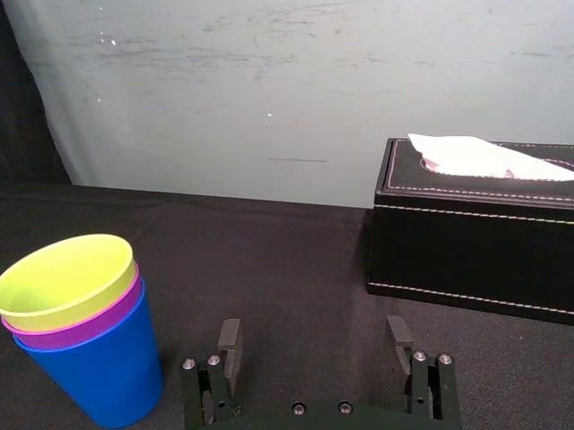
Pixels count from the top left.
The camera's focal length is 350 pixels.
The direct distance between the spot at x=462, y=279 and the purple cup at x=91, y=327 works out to 24 cm.
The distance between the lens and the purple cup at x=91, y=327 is 16 cm.
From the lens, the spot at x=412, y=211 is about 25 cm away.
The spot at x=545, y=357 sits 23 cm from the camera.
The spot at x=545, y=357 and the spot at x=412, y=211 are 13 cm apart.
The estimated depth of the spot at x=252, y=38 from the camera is 61 cm.
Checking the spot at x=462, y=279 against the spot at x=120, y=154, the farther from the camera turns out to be the spot at x=120, y=154.
